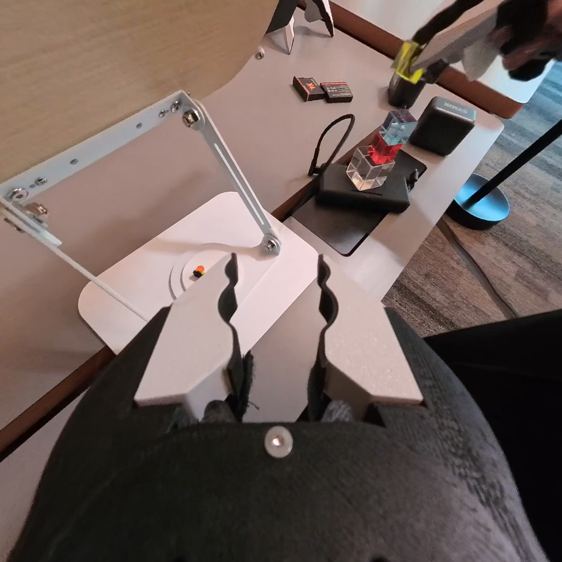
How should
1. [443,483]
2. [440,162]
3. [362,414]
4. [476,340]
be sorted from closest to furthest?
[443,483]
[362,414]
[476,340]
[440,162]

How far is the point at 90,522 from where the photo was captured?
0.040m

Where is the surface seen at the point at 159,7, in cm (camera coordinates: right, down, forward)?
(-6.1, -13.7, 11.8)

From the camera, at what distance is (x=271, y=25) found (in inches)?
8.93

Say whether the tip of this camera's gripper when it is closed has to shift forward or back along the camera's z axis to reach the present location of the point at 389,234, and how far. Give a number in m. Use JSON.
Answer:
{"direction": "forward", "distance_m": 0.176}

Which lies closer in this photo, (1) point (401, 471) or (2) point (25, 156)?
(1) point (401, 471)

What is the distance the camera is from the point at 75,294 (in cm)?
23.8

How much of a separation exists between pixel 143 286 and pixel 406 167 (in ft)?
1.403

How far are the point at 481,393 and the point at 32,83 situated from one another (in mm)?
315

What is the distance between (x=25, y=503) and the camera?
17.2cm

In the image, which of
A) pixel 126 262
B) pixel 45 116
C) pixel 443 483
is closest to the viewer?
pixel 443 483

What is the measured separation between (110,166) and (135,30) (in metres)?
0.247

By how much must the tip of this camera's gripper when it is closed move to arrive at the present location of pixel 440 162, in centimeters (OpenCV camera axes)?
(27.6, -19.0, 25.8)

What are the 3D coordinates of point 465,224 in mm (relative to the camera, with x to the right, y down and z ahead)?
(1054, -326, 1349)

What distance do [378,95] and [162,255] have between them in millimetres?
522

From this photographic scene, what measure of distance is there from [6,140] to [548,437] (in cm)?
34.9

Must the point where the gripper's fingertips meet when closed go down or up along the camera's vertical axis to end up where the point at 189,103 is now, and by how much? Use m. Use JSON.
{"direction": "up", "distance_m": 0.123}

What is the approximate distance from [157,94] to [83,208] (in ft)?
0.635

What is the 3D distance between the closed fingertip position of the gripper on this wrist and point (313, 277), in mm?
134

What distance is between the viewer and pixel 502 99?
1.616 ft

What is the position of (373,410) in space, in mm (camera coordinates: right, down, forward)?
(25, 34, 62)

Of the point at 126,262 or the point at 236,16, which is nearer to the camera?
the point at 236,16

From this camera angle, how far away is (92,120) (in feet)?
0.458

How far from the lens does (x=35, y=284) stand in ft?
0.777

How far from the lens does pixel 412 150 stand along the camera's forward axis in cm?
41.5

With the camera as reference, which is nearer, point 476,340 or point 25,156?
point 25,156

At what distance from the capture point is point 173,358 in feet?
0.237
